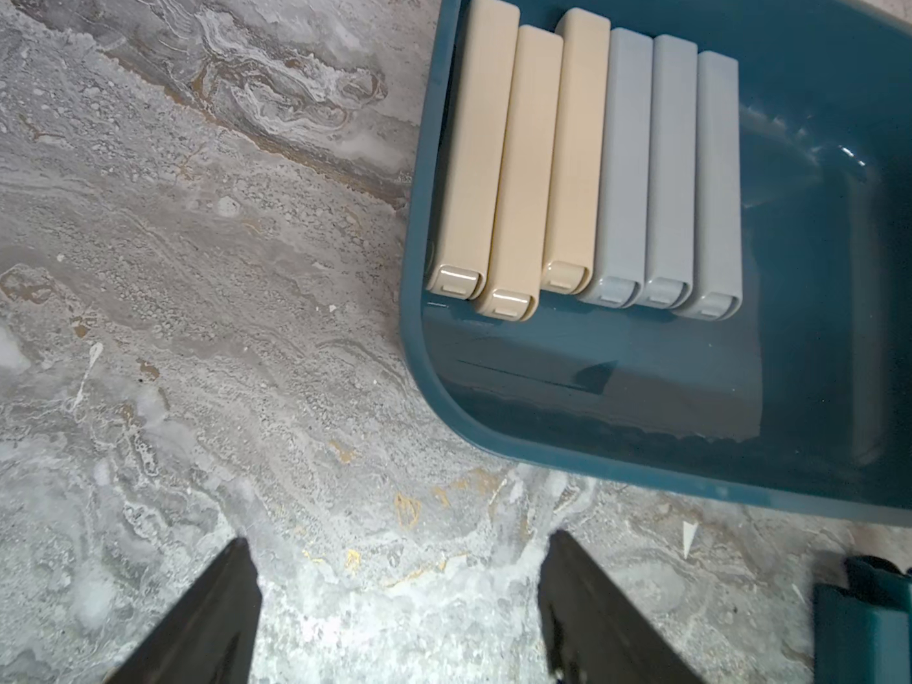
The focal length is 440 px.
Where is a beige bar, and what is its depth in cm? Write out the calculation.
Location: (508, 296)
Edges: (504, 318), (549, 32)
Size in pixels = √((549 − 504)² + (318 − 32)²) = 290 px
True size ≈ 14.1 cm
Depth = focal length × true size ÷ size in pixels = 440 × 14.1 ÷ 290 = 21.4 cm
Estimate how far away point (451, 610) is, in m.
0.215
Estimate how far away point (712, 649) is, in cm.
24.1
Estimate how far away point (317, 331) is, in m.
0.219
